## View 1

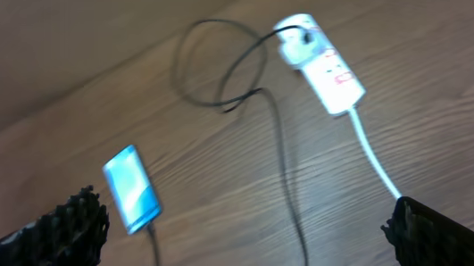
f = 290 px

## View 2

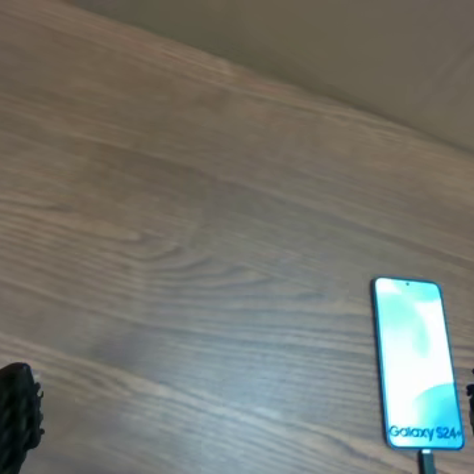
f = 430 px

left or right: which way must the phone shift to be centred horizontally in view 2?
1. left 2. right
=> 1
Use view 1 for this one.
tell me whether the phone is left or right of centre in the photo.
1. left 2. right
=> 1
